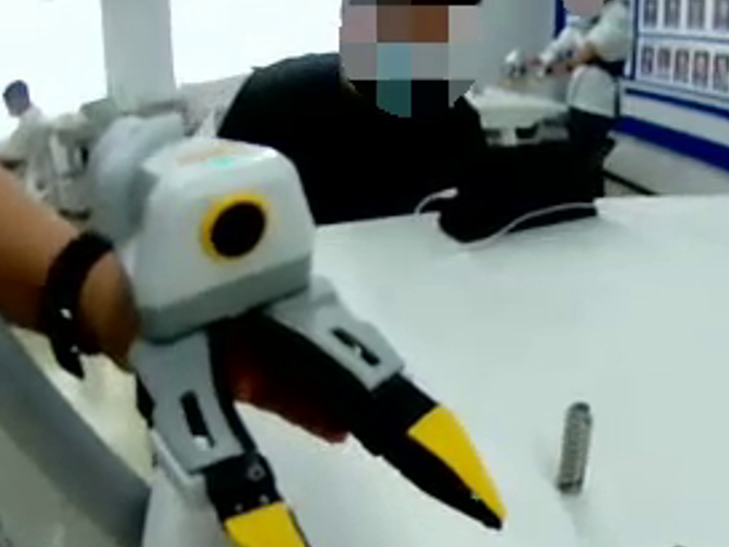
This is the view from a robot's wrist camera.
camera to the surface at (x=236, y=529) longer than camera to the surface at (x=393, y=313)? True or false?
False
Estimate depth: the surface at (x=428, y=316). Use inches.
19.9 inches
Please compare the surface at (x=140, y=297) and the surface at (x=556, y=257) and say which is nearer to the camera.
The surface at (x=140, y=297)
Looking at this photo, what's the depth of the surface at (x=684, y=28) (inches)?
107.5 inches
Please report the distance between the lens and the surface at (x=65, y=513). Use inches.
55.7 inches
Now find how far the surface at (x=428, y=316) is from the surface at (x=65, y=513). Use inches.
58.6 inches
